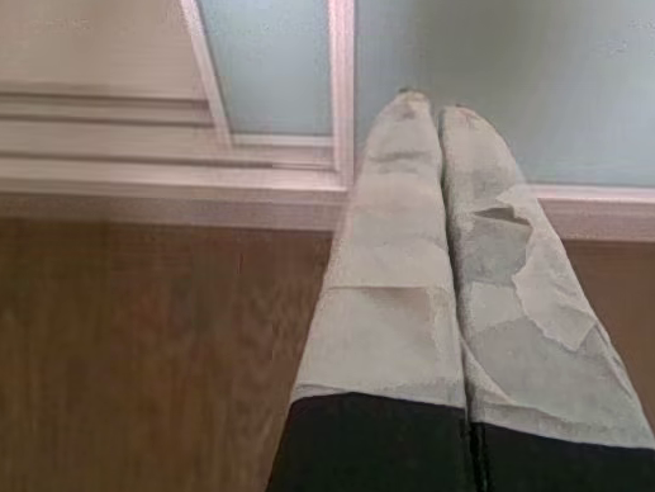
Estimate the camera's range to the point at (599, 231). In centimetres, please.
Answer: 81.7 centimetres
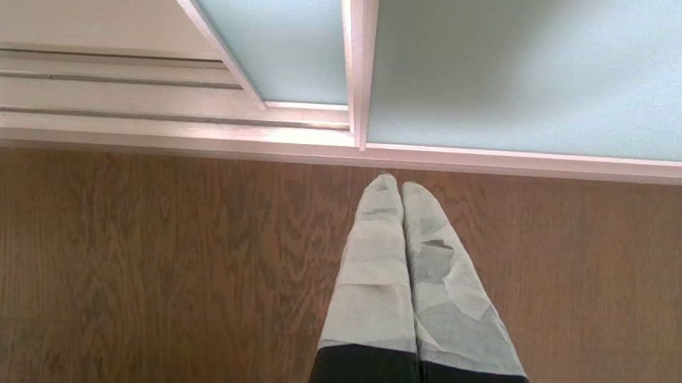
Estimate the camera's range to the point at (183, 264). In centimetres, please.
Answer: 58.9 centimetres
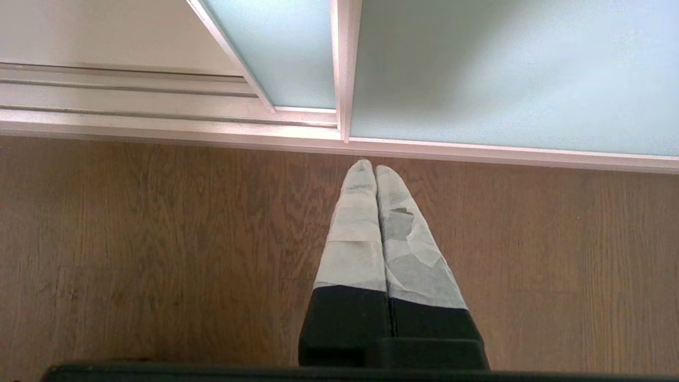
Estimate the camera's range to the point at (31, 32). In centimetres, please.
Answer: 52.6 centimetres
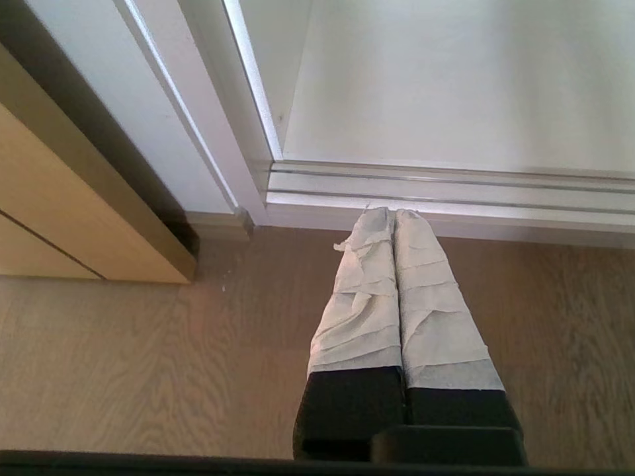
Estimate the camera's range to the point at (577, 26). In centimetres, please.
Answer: 85.6 centimetres
